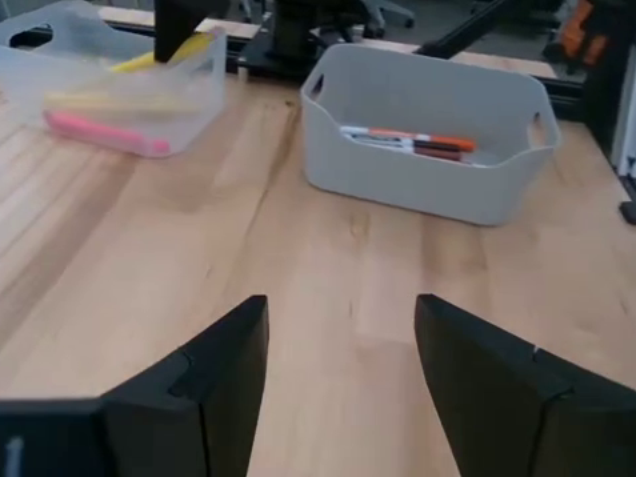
Give the depth of point column 411, row 340 relative to the camera. [cm] Leave out the unit. -> 27.4
What's the 3D distance point column 411, row 340 to point column 408, row 127? [cm] Leave out the unit. -> 24.9
Which is more close to camera, point column 263, row 415 or point column 24, row 287? -> point column 263, row 415
Estimate the camera's range to point column 372, row 429. [cm] Leave out the unit. -> 23.1
Estimate depth: point column 408, row 127. [cm] Leave out the unit. -> 44.5
depth from camera for point column 59, row 244
[cm] Leave out the unit. -> 30.7
In this picture, how far from the camera is point column 146, row 327? [cm] Leave out the unit. -> 26.3
